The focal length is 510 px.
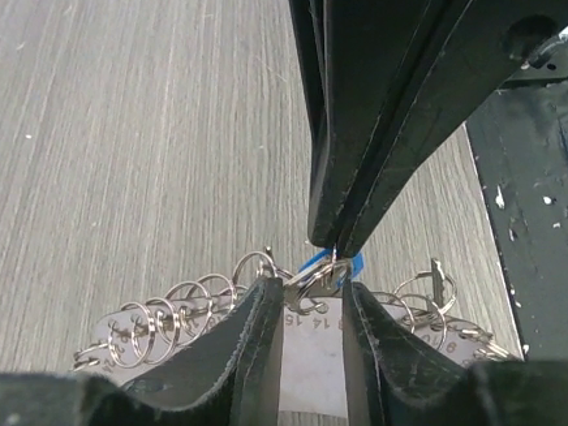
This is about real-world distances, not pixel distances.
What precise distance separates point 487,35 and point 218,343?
71 millimetres

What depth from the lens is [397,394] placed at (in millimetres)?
64

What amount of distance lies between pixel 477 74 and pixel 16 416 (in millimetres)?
88

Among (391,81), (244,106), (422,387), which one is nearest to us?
(422,387)

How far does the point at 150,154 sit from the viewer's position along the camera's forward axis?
336 mm

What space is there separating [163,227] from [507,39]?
248 millimetres

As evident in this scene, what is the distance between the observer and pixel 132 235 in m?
0.304

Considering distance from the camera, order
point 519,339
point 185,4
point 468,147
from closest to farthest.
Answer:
point 519,339, point 468,147, point 185,4

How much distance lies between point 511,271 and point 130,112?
10.34 inches

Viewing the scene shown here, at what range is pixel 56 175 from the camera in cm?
33.2

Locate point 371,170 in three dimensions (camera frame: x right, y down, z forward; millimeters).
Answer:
(20, -10, 116)

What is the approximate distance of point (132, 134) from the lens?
1.134 feet

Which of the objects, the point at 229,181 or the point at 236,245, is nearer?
the point at 236,245

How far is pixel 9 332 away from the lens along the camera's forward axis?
0.277 m

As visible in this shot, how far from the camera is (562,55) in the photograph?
1.140ft

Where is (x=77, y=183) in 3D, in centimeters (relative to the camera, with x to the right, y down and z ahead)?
(-12.8, -1.8, 32.7)

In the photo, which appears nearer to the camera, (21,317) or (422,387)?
(422,387)

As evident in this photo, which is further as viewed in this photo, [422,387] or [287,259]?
[287,259]

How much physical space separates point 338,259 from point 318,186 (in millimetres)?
26

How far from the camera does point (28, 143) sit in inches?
13.70

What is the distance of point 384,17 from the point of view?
84 mm

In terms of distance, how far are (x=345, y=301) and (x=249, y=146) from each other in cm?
22.1

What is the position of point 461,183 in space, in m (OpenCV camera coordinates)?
(0.108, -0.018, 0.304)
